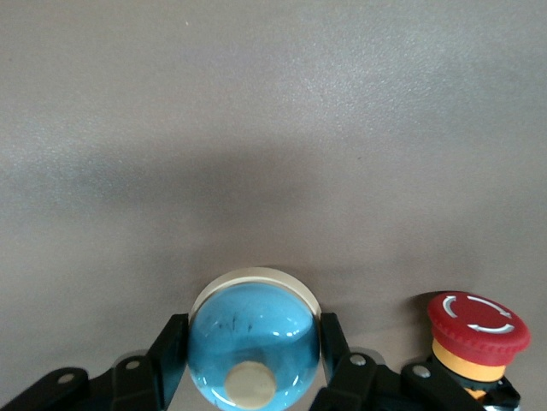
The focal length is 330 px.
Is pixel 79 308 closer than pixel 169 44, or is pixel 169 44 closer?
pixel 169 44

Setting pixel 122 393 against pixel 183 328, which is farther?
pixel 183 328

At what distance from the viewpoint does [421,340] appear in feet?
0.550

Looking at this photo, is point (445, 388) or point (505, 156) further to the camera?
point (505, 156)

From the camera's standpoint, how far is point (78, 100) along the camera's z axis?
143 millimetres

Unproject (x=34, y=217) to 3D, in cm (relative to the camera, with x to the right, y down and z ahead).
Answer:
(-11.3, 0.5, 15.4)

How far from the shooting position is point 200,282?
161mm

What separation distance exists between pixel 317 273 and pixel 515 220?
9.7cm

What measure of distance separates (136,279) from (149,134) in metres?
0.070

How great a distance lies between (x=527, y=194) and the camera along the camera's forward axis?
152 mm

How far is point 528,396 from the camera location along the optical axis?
0.576ft

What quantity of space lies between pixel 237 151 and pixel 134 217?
2.27 inches

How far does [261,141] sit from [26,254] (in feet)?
0.412

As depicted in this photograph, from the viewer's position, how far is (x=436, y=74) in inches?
5.54

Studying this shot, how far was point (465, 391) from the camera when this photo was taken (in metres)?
0.095

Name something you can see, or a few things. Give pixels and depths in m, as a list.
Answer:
- red emergency-stop button (477, 330): 0.134 m
- blue bell (249, 321): 0.133 m

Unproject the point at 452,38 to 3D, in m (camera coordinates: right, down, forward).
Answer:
(0.074, -0.071, 0.137)

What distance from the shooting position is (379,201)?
0.153 m
